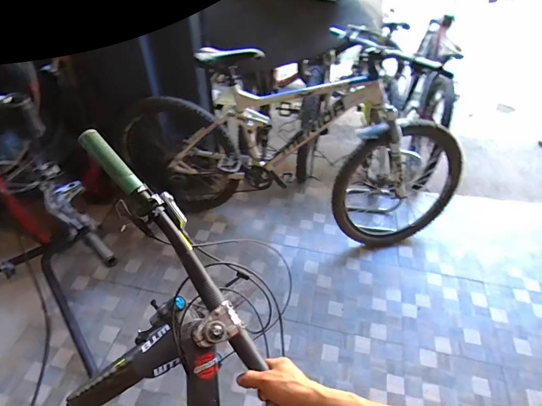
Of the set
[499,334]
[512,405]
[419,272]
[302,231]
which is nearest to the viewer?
[512,405]

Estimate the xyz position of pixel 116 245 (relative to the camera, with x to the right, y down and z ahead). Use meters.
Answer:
(-0.747, 0.205, 1.666)

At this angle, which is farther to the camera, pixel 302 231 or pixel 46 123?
pixel 302 231

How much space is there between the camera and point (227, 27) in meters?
2.090

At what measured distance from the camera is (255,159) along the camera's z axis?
164.3 centimetres

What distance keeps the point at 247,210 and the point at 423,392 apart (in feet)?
3.928

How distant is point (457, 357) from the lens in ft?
4.580

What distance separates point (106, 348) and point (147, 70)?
3.884 ft

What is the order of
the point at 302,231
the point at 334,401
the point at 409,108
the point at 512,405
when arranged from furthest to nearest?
the point at 409,108, the point at 302,231, the point at 512,405, the point at 334,401

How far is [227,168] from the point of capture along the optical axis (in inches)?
58.48

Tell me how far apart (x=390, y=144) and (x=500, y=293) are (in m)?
0.910

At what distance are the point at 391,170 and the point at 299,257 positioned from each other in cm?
60.5

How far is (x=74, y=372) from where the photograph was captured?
1315 millimetres

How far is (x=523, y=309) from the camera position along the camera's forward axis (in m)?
1.553

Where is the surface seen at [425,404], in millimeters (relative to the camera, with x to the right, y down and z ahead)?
(562, 733, 1255)

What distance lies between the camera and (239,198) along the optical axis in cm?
196.3

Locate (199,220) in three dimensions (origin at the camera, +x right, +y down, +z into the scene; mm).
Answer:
(-411, 103, 1991)

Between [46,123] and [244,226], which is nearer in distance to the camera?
[46,123]

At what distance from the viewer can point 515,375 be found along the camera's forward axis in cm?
136.0

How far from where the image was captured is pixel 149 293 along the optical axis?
1604 mm

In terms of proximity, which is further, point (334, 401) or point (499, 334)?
point (499, 334)

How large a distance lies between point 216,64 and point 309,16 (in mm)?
837

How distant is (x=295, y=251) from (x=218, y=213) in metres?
0.524
